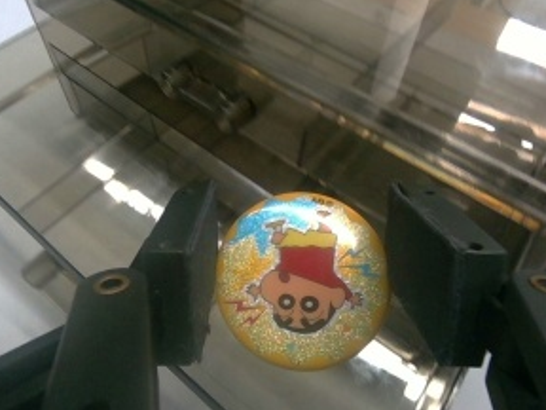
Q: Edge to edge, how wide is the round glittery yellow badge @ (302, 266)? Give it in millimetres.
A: Just about 35 millimetres.
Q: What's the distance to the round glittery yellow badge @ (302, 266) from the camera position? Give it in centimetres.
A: It's 8.3 centimetres away.
